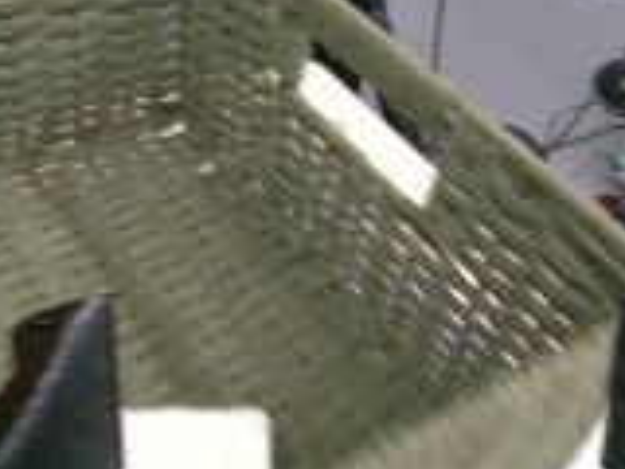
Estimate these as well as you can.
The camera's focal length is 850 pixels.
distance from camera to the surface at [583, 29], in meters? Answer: Approx. 1.996 meters.
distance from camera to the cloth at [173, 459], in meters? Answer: Approx. 0.257 meters.
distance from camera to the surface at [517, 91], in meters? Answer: Approx. 1.776 meters.
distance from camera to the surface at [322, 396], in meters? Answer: Approx. 0.317 meters.
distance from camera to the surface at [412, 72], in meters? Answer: Approx. 0.275 meters.
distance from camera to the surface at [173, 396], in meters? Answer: Approx. 0.309 meters.
